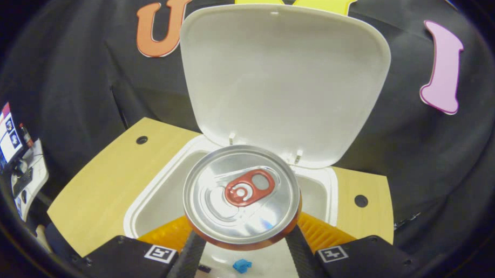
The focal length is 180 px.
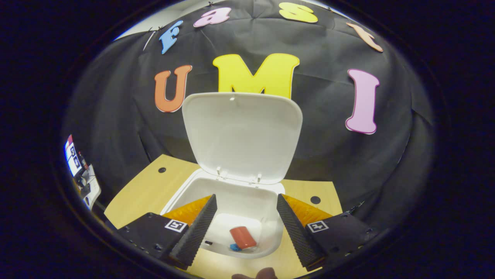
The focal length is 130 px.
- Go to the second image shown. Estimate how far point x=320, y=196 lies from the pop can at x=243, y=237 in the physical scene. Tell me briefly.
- Point x=320, y=196 lies at a distance from the pop can at x=243, y=237 of about 43.7 cm.
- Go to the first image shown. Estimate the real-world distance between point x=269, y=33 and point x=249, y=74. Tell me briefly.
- Between point x=269, y=33 and point x=249, y=74, the distance is 4.9 cm.
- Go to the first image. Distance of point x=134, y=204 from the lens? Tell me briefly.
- Seen from the camera, point x=134, y=204 lies at a depth of 14.0 cm.
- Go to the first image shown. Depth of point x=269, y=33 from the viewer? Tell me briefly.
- The distance between the lens and point x=269, y=33 is 11.4 cm.
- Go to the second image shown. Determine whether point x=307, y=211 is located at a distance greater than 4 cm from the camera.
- Yep
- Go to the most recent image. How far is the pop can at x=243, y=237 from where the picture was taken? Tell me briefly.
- The camera is separated from the pop can at x=243, y=237 by 25.8 cm.
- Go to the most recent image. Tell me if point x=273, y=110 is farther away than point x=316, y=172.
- Nope
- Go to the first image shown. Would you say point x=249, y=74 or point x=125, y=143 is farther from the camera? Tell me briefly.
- For point x=249, y=74 versus point x=125, y=143, the deeper object is point x=125, y=143.
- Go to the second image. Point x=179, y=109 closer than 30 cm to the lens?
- Nope
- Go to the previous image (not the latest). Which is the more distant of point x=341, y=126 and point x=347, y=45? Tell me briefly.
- Given point x=341, y=126 and point x=347, y=45, the farther one from the lens is point x=341, y=126.
